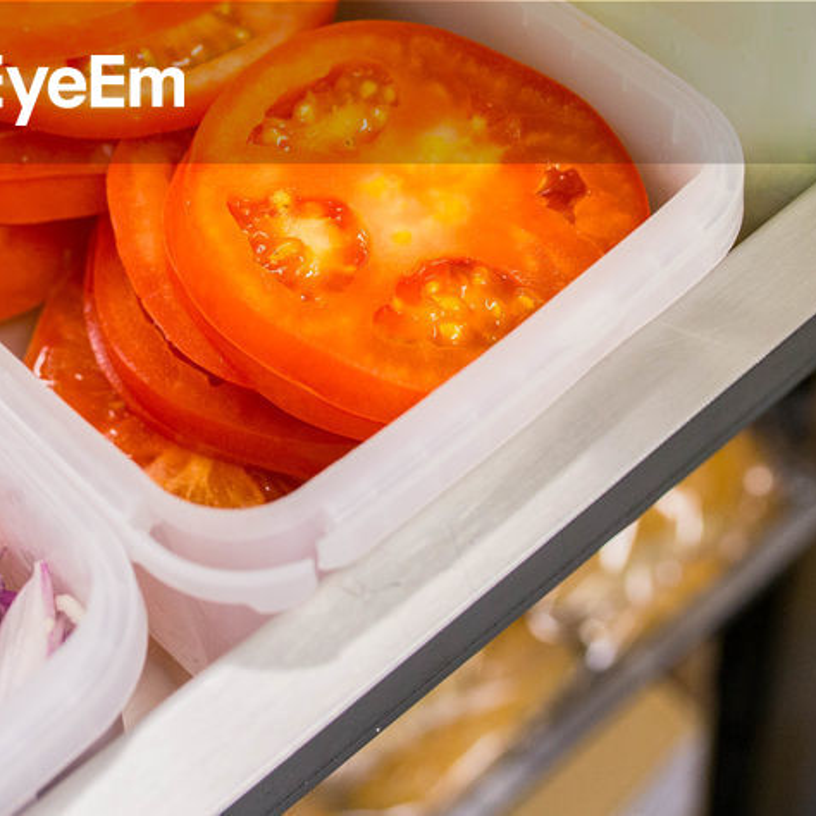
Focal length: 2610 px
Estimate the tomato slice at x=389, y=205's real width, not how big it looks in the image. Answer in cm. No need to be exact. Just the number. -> 7
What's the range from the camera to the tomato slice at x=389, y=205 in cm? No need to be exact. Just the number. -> 39
